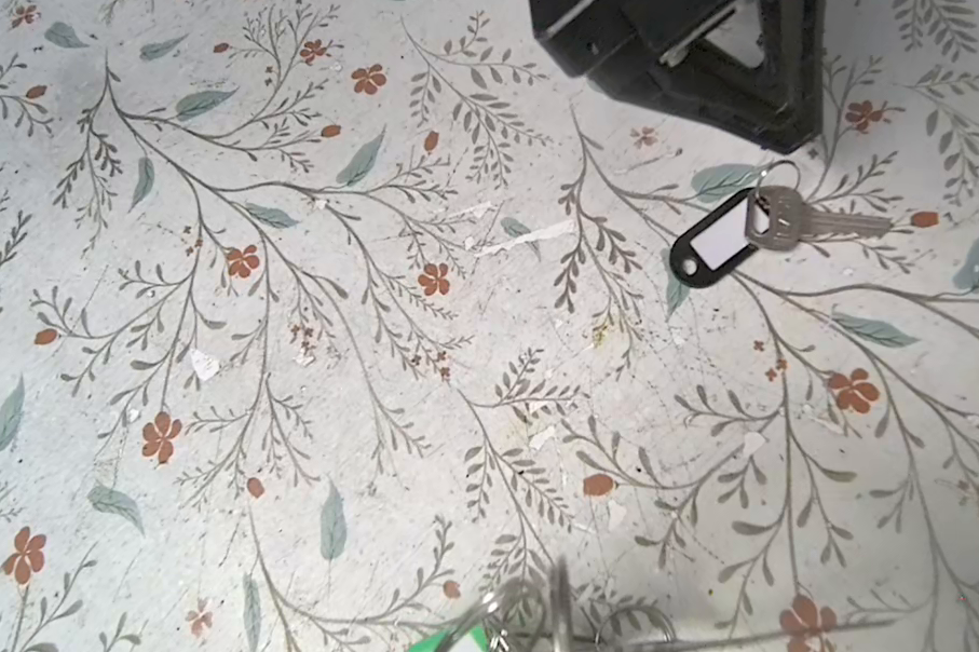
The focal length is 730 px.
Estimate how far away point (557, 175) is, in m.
0.303
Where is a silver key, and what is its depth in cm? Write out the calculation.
Pixel: (788, 218)
Endpoints: (747, 218), (887, 218)
Apparent span = 887 − 747 = 140 px
True span ≈ 5.2 cm
Distance = focal length × true span / apparent span = 730 × 5.2 / 140 = 27.1 cm
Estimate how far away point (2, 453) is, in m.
0.299
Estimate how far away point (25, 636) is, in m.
0.270
